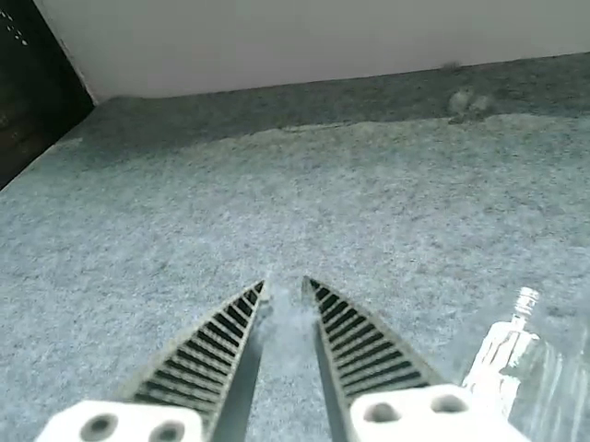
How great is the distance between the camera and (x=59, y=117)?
536mm

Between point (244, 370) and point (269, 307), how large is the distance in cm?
2.3

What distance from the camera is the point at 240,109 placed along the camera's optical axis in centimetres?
46.1

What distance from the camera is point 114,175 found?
1.379 feet

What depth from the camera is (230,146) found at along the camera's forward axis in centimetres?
40.6

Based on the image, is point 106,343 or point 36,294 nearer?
point 106,343

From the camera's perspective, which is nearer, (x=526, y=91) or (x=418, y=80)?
(x=526, y=91)

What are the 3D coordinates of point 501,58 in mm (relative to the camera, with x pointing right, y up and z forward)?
(196, 154, 395)

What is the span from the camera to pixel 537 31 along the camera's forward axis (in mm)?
373

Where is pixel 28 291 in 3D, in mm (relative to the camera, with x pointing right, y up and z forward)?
(-205, -54, 321)

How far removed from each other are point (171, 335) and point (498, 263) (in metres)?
0.198

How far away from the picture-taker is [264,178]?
1.161 feet

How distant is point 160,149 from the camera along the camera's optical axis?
436mm

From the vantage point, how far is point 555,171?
278 mm

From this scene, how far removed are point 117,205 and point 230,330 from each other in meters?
0.308

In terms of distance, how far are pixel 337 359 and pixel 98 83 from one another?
0.576 meters

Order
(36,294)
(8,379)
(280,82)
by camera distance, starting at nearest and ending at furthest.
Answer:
(8,379), (36,294), (280,82)

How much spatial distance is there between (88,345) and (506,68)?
0.412m

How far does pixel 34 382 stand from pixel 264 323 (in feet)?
0.729

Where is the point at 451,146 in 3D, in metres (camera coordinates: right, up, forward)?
(0.121, 0.057, 0.323)

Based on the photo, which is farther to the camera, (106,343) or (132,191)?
(132,191)

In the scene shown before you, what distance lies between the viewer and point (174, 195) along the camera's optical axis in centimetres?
36.7

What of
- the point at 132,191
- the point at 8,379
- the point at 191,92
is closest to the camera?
the point at 8,379
